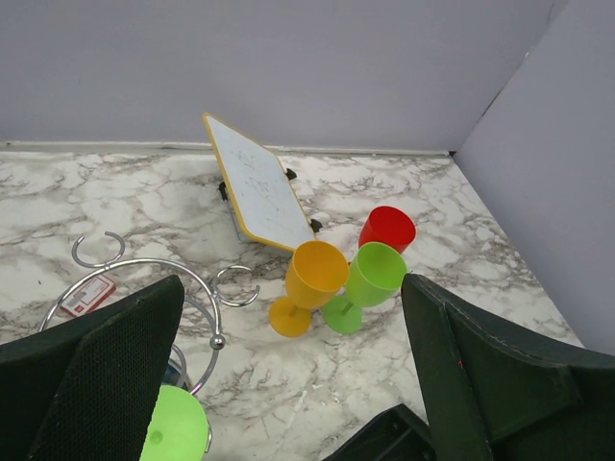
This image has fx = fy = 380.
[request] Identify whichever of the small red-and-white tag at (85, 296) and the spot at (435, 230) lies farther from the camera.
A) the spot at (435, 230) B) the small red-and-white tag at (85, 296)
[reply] A) the spot at (435, 230)
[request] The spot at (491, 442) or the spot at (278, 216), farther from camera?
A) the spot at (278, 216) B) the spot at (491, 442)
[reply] A) the spot at (278, 216)
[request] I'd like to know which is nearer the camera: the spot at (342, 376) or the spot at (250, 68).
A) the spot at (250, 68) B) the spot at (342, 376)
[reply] B) the spot at (342, 376)
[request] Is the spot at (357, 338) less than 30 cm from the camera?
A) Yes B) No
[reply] B) No
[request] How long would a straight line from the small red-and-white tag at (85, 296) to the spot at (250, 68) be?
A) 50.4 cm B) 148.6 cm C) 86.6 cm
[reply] A) 50.4 cm
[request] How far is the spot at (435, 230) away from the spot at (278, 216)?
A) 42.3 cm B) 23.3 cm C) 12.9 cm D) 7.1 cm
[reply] A) 42.3 cm
